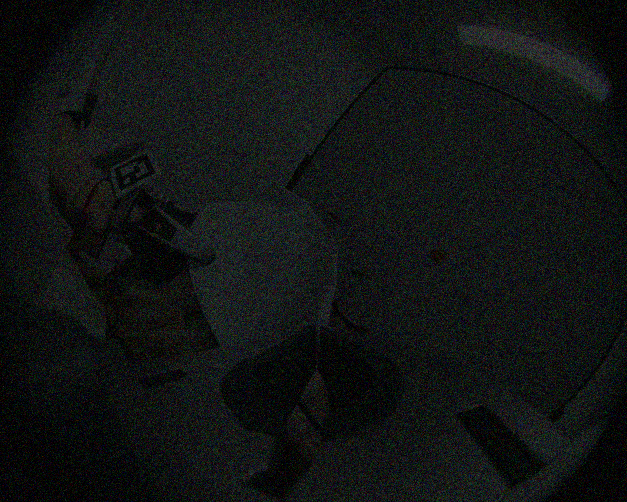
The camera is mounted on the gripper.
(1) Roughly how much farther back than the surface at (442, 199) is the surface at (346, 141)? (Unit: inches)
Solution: The gap is 7.3 inches.
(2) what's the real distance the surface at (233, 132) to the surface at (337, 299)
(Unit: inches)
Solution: Estimated: 76.3 inches.
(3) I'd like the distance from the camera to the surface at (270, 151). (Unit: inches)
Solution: Its depth is about 62.6 inches.
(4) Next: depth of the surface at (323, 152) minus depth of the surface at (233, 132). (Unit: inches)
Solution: Depth difference is -29.1 inches.
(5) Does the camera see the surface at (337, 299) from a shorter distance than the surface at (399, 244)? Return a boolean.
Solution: false
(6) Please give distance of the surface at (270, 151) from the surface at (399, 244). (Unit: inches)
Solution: ~74.8 inches
